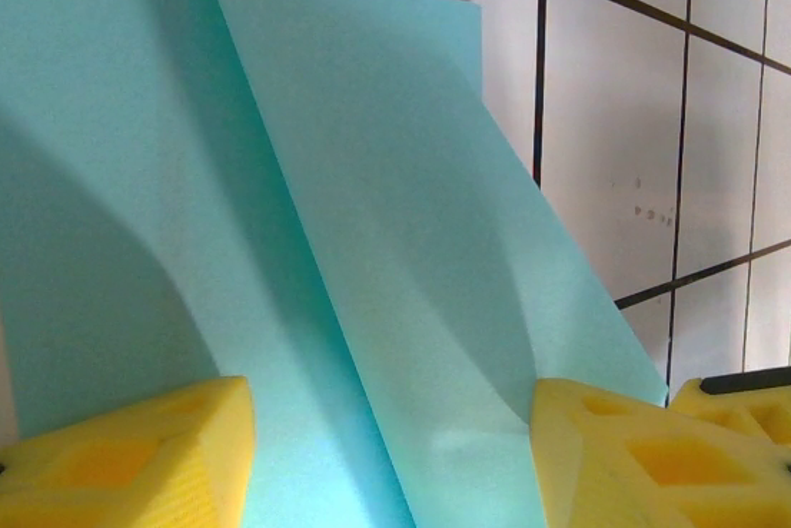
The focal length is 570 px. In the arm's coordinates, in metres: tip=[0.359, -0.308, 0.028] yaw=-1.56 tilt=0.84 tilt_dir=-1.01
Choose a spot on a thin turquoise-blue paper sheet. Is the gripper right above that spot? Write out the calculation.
Thin turquoise-blue paper sheet: at (159, 266)
Going straight down, the gripper lands at: (389, 405)
Offset right in the picture ~ -0.030 m
Offset up in the picture ~ 0.024 m
Picture right, in the arm's axes = (cos(yaw), sin(yaw)) = (cos(-1.56), sin(-1.56)) = (0.011, -1.000)
Picture up, in the arm's axes = (-sin(yaw), cos(yaw)) = (1.000, 0.011)
Move = offset right * picture right + offset up * picture up = -0.030 * (0.011, -1.000) + 0.024 * (1.000, 0.011) = (0.024, 0.030) m
Goal = tip + move = (0.359, -0.308) + (0.024, 0.030) = (0.383, -0.278) m
Distance to move = sqrt(0.024**2 + 0.030**2) = 0.038 m
Lined up (within 0.02 m)? 0.038 >= 0.02, so no
